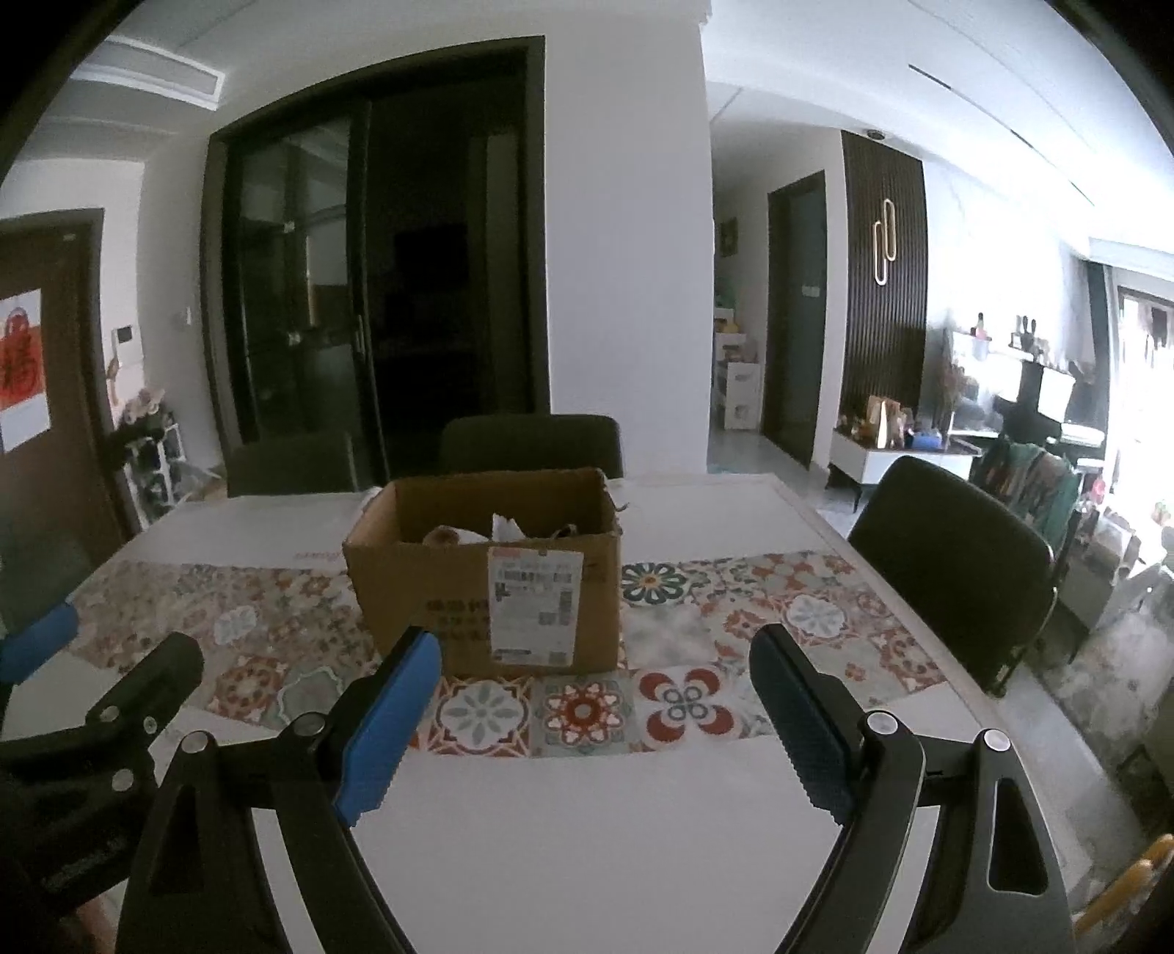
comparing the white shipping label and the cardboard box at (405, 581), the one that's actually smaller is the white shipping label.
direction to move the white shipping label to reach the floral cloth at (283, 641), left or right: left
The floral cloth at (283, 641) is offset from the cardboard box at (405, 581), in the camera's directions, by 21.3 centimetres left, 9.8 centimetres down and 7.8 centimetres forward.
